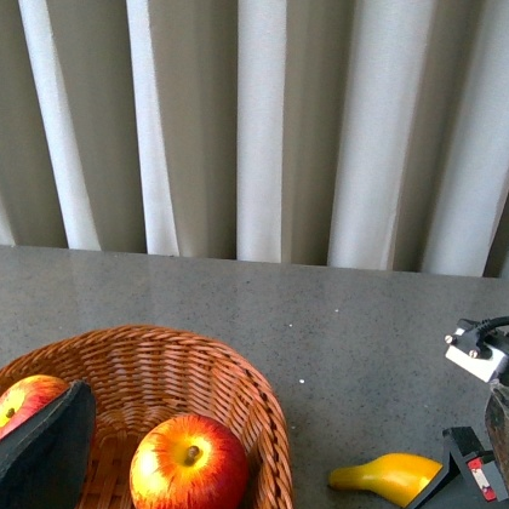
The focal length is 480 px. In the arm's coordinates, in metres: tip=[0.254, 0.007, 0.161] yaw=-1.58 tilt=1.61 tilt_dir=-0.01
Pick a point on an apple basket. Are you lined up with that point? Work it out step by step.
Apple basket: pixel (149, 375)
Where the gripper would land if lowered straight down: below the image
Gap right in the image ≈ -0.081 m
Gap up in the image ≈ 0.256 m
Image right, in the arm's axes = (cos(yaw), sin(yaw)) = (cos(-1.58), sin(-1.58)) = (-0.009, -1.000)
Image up, in the arm's axes = (-sin(yaw), cos(yaw)) = (1.000, -0.009)
Move = gap right × image right + gap up × image up = -0.081 × (-0.009, -1.000) + 0.256 × (1.000, -0.009) = (0.257, 0.079) m
New position = tip + move = (0.254, 0.007) + (0.257, 0.079) = (0.511, 0.086) m
Distance to move = √(0.257² + 0.079²) = 0.269 m
Lined up (within 0.02 m)? 0.269 ≥ 0.02, so no
